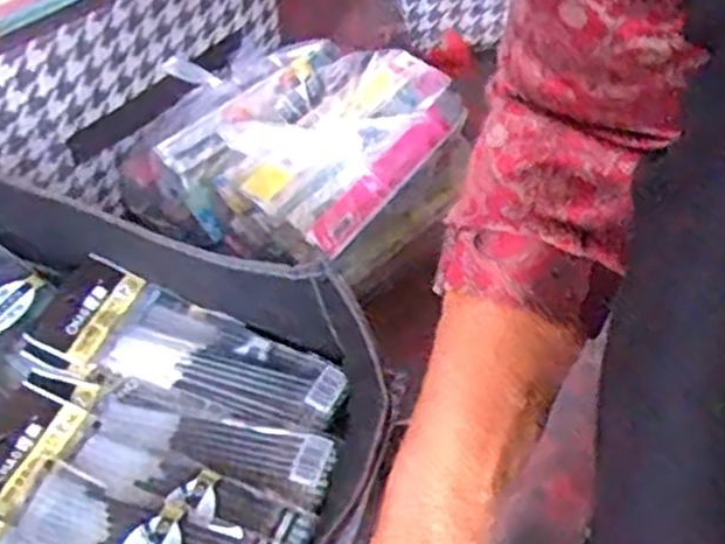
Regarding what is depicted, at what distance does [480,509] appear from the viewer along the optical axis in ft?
0.920

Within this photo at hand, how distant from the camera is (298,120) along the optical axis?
1.952 feet

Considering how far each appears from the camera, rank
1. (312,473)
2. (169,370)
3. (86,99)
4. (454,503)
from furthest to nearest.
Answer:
(86,99) → (169,370) → (312,473) → (454,503)

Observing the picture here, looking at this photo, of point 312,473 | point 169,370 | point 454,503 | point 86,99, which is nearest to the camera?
point 454,503

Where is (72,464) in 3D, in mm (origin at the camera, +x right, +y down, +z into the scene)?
(-151, 101, 471)

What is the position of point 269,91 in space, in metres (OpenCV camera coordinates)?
(-0.066, -0.131, 0.624)

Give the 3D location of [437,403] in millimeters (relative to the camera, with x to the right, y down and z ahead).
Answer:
(27, 46, 297)

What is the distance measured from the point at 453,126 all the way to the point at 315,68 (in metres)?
0.110

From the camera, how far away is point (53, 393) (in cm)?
49.7

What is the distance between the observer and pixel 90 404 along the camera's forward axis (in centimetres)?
49.6

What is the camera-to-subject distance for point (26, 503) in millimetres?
457

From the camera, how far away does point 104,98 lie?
58.5 centimetres

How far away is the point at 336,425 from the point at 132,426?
112mm

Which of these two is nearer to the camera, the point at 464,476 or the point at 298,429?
the point at 464,476

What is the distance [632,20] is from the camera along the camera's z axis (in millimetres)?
254

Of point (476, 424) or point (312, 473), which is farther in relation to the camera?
point (312, 473)

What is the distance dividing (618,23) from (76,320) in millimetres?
379

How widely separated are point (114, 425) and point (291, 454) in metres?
0.100

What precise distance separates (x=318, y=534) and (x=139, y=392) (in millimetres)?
137

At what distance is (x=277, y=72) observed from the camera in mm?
638

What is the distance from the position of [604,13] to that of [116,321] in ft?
1.203

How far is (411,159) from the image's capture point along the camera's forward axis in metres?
0.587
